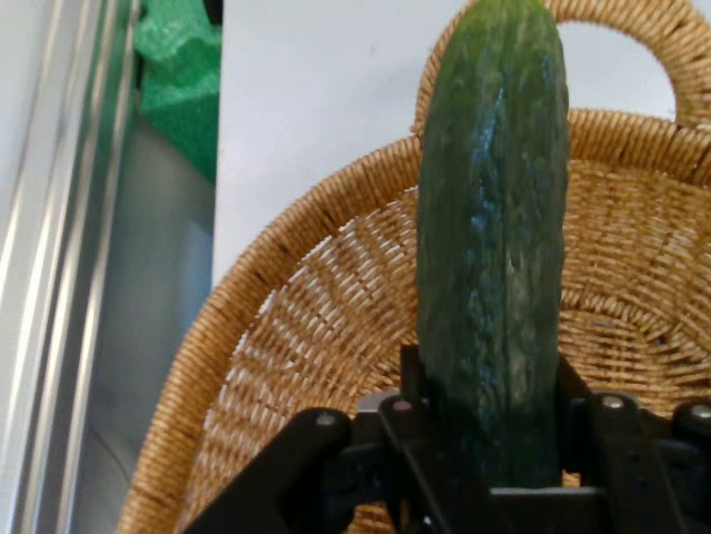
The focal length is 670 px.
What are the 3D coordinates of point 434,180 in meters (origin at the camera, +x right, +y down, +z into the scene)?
(0.017, -0.019, 0.147)

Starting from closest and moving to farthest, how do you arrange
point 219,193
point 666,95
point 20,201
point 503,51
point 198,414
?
point 503,51
point 198,414
point 666,95
point 219,193
point 20,201

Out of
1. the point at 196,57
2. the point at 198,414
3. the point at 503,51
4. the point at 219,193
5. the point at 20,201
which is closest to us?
the point at 503,51

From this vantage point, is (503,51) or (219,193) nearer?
(503,51)

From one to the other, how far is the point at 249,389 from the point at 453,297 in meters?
0.155

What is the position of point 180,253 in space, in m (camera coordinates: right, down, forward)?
(-0.182, -0.014, 0.697)

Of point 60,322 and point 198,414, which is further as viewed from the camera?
point 60,322

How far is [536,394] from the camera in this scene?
146mm

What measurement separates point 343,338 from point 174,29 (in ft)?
1.268

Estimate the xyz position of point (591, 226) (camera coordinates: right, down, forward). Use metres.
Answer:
(0.096, -0.017, 0.277)

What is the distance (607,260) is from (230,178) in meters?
0.234

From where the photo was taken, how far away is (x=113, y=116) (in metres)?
0.550

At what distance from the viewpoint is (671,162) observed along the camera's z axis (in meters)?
0.239

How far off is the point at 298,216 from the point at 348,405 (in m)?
0.089

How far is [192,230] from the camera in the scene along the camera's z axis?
0.729 meters

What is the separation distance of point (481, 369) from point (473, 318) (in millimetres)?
11

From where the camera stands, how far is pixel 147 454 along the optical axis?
0.243 meters

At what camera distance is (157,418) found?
248 millimetres

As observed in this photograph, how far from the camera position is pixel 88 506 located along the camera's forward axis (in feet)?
1.631

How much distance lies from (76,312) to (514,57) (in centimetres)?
40.2

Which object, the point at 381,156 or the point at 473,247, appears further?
the point at 381,156

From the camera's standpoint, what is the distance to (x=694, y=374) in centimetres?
26.2

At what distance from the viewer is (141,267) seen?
62.2 centimetres
